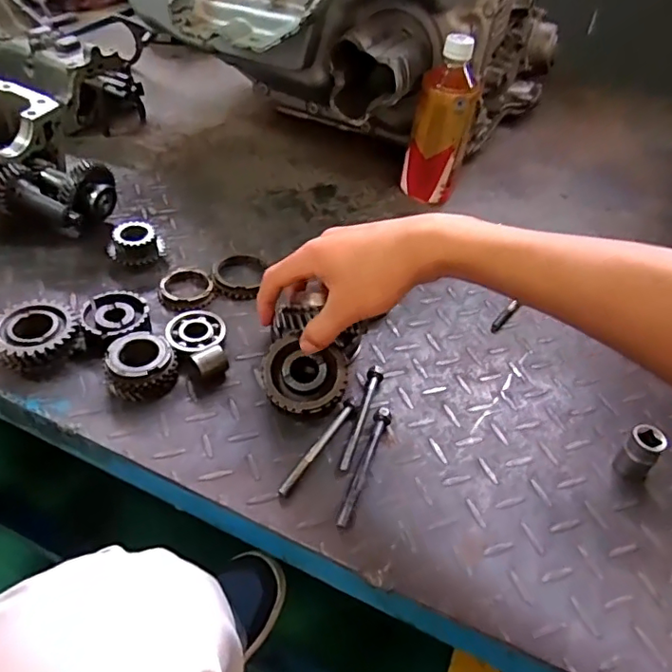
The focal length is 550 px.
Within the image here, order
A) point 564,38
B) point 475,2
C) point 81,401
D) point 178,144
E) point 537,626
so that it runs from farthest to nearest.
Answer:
point 564,38, point 178,144, point 475,2, point 81,401, point 537,626

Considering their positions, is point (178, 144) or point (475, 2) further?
point (178, 144)

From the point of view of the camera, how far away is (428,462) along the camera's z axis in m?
0.42

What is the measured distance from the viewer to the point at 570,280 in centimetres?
30.4

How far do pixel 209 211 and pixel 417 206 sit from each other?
256mm

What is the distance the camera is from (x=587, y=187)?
771 mm

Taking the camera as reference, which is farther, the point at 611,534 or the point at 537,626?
the point at 611,534

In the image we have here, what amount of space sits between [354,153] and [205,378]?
477 millimetres

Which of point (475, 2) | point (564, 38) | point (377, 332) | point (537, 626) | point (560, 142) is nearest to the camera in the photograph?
point (537, 626)

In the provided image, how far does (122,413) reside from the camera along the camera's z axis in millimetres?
432

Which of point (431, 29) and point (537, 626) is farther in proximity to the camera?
point (431, 29)

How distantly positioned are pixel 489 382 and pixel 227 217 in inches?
14.14

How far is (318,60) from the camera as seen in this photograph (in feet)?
2.20

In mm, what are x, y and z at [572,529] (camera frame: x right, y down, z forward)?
(167, 136, 389)

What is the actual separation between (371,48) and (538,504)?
0.48m

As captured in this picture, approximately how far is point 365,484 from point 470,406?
0.397 ft

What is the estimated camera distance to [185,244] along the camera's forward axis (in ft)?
1.98

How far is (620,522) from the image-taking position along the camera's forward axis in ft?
1.30

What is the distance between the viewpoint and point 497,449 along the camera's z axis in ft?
1.41

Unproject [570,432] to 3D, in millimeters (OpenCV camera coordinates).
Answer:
(193, 79, 452)

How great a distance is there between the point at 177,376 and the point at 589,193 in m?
0.62

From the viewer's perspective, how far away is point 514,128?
35.26 inches

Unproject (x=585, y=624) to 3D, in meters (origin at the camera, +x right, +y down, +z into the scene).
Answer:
(0.156, 0.180, 0.344)
